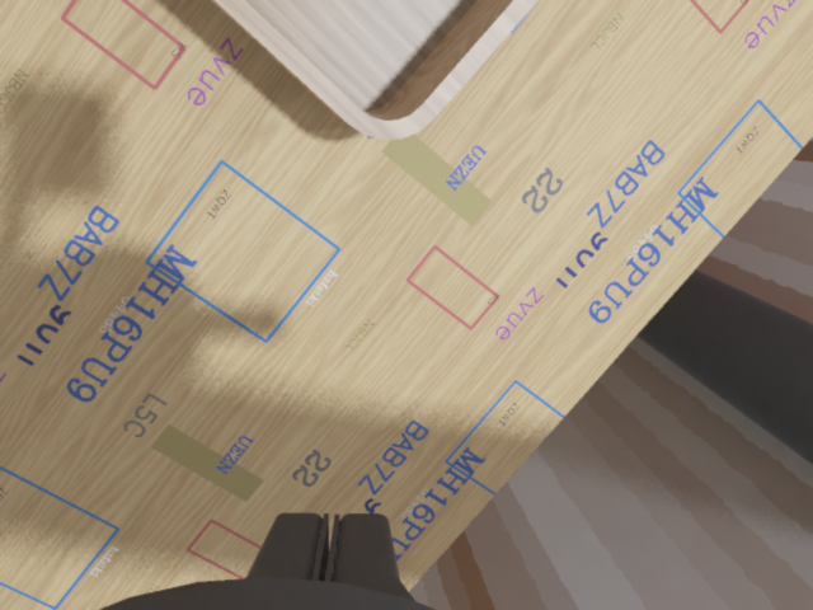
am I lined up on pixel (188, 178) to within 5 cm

nope

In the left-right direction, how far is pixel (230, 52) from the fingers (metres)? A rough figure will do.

0.07 m left

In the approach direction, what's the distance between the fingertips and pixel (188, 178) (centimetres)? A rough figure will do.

about 24 cm

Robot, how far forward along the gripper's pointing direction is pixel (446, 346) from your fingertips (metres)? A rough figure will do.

about 0.27 m

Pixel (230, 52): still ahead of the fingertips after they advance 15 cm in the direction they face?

yep

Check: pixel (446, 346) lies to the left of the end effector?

nope

